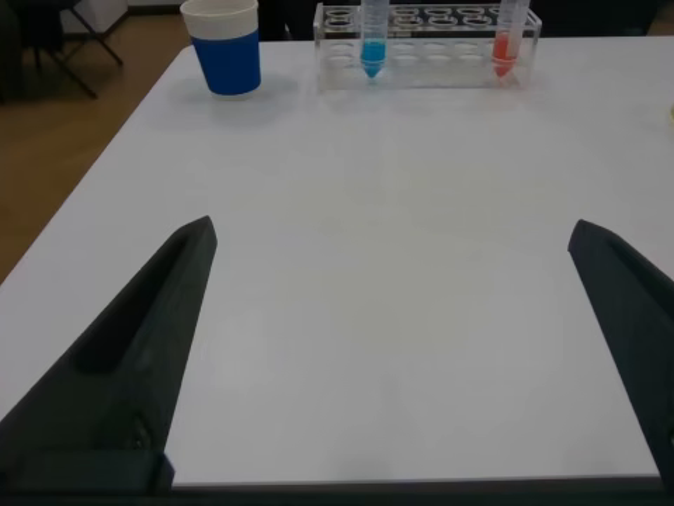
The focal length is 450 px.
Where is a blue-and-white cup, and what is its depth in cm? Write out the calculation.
Location: (219, 20)
Opposite edges: (196, 49), (257, 46)
Apparent size = sqrt((257 - 196)**2 + (49 - 46)**2) = 61 px
Physical size ~ 6.2 cm
Depth = focal length * physical size / apparent size = 450 * 6.2 / 61 = 45.7 cm
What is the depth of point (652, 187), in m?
0.38
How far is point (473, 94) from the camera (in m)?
0.50
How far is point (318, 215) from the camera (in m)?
0.36
